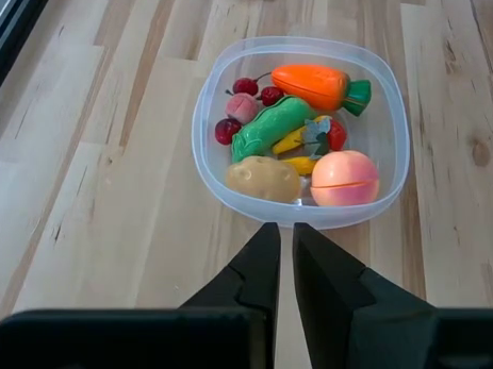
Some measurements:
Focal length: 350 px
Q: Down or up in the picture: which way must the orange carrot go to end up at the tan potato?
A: down
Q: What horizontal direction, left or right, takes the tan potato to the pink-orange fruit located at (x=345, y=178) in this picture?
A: right
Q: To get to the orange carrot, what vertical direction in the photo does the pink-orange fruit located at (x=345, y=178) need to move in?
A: up
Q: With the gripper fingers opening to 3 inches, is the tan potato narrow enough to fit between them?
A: yes
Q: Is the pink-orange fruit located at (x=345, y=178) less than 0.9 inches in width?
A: no
